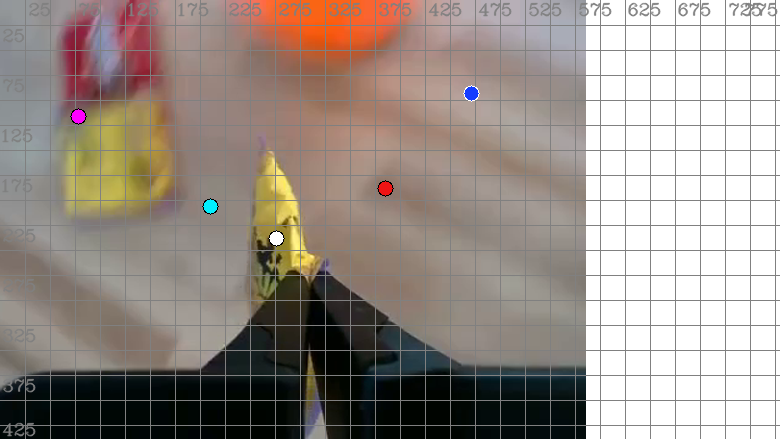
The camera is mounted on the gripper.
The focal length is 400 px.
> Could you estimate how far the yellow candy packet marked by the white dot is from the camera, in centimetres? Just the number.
12.1
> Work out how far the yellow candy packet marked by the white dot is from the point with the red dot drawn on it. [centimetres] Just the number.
13.6
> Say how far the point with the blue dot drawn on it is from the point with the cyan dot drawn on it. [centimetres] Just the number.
17.2
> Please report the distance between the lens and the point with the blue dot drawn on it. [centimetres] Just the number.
23.6
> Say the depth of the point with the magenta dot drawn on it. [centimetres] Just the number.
26.9
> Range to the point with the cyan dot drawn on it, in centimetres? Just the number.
25.6
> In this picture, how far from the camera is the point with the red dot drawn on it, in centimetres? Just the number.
24.0
